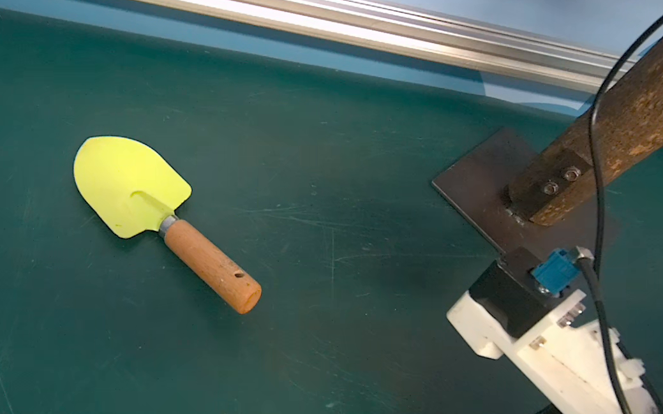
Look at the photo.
Find the distance between point <625, 287> and the camera. Use m.

Around 0.450 metres.

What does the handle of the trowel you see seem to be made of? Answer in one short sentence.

The handle seems to be made of wood.

depth of point <261, 81> relative to the yellow trowel near <136, 193>, how much more
Use m.

Around 0.120 metres.

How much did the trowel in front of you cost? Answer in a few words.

I can't tell its price.

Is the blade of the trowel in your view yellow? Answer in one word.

Yes

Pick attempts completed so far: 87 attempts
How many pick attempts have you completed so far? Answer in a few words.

87 attempts

